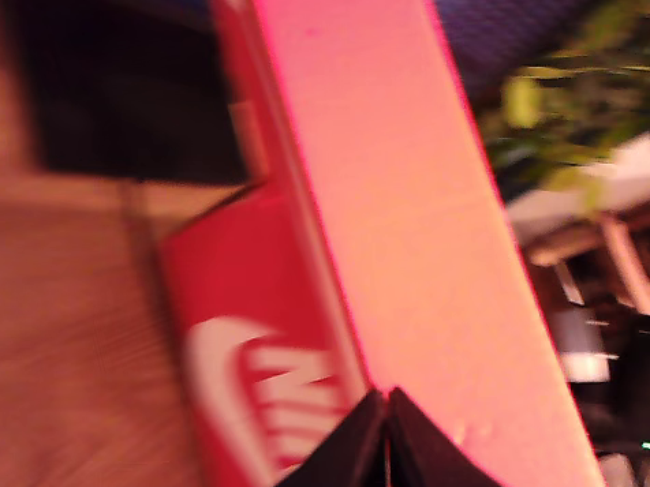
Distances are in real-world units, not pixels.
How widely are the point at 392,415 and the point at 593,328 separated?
0.390 m

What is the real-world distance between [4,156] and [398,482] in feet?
1.133

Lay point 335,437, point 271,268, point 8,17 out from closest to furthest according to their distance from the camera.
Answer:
1. point 335,437
2. point 271,268
3. point 8,17

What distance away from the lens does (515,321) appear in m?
0.139

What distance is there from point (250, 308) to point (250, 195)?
0.206ft

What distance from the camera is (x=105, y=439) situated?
35.1cm

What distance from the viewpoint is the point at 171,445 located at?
377 mm

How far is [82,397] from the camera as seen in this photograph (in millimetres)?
352

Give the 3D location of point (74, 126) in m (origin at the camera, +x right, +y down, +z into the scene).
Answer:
(-0.160, -0.075, 0.416)

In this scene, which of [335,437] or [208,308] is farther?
[208,308]

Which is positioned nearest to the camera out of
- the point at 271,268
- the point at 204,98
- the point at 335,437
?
the point at 335,437

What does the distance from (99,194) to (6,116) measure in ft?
0.217

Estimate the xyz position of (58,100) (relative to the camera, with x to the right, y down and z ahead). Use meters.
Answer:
(-0.169, -0.091, 0.415)

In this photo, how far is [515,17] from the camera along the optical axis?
52.9 cm

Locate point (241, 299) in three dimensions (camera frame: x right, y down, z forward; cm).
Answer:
(-4.7, 3.2, 35.0)

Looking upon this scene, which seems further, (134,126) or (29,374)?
(134,126)

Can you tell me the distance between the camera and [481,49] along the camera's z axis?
562mm

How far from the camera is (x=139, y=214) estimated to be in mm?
426

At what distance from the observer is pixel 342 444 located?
0.335 feet

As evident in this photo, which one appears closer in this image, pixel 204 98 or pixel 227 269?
pixel 227 269

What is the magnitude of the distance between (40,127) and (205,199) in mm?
119

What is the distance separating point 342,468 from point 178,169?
39.7cm

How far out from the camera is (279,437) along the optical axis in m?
0.338
